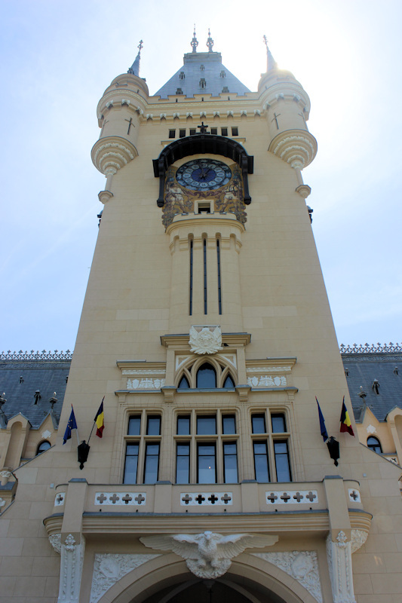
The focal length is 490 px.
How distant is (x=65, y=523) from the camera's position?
48.9 ft

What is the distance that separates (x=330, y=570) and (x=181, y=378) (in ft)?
27.1

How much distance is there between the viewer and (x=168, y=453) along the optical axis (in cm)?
1739

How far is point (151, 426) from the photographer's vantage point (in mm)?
18578

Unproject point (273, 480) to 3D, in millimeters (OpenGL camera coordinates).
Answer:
(2482, -6140, -16922)

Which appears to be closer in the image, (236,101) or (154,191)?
(154,191)

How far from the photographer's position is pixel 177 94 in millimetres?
34375

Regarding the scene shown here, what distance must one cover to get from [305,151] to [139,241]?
10826 mm

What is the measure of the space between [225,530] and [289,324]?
891 cm

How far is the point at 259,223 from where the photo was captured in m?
24.6

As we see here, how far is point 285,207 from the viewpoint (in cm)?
2528

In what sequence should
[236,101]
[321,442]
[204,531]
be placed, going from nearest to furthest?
[204,531]
[321,442]
[236,101]

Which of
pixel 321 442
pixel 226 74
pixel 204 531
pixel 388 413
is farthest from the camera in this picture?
pixel 226 74

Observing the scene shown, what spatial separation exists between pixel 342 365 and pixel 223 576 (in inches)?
344

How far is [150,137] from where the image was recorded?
2992cm

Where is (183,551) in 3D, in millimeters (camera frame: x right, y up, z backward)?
(-525, -7561, -14930)

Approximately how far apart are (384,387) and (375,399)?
179cm

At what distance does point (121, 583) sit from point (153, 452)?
440 centimetres

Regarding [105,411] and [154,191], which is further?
[154,191]

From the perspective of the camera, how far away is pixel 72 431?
1798 centimetres

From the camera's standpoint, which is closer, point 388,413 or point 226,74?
point 388,413

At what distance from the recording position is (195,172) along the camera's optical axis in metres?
27.1

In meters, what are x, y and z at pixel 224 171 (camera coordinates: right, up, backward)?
(1.28, 7.12, -27.00)
